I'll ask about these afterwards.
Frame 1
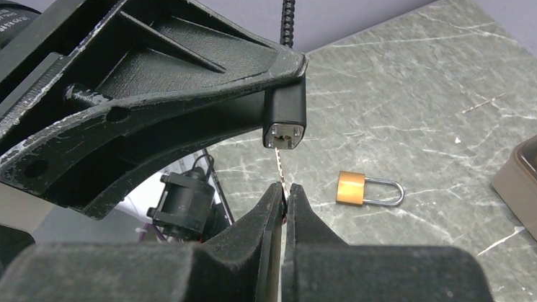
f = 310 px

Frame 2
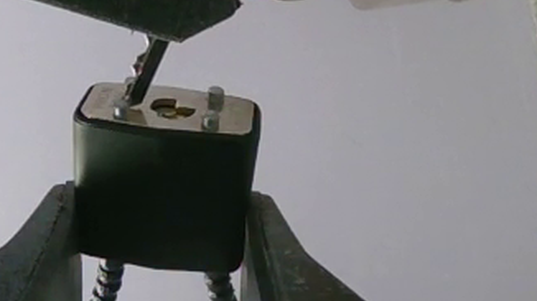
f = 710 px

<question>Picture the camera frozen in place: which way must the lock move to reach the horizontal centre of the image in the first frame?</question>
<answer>left</answer>
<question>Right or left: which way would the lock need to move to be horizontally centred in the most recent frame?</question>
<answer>right</answer>
